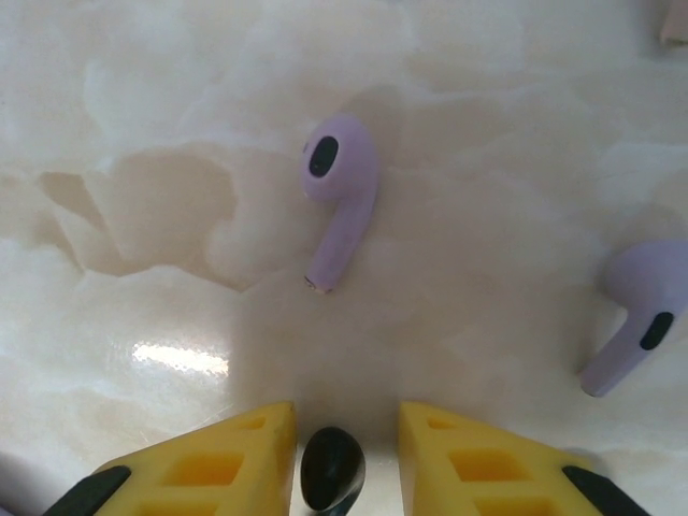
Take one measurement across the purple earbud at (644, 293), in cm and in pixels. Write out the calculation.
Physical size ≈ 2.5 cm
Edges: (626, 374), (657, 241)
Size in pixels = √((657 - 626)² + (374 - 241)²) = 137 px
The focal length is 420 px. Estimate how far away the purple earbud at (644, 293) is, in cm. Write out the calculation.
Distance = focal length × physical size / size in pixels = 420 × 2.5 / 137 = 7.7 cm
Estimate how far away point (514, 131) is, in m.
0.078
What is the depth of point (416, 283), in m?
0.085
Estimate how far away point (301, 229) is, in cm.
8.4
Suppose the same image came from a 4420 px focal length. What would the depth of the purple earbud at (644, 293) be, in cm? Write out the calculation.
Distance = focal length × physical size / size in pixels = 4420 × 2.5 / 137 = 80.7 cm
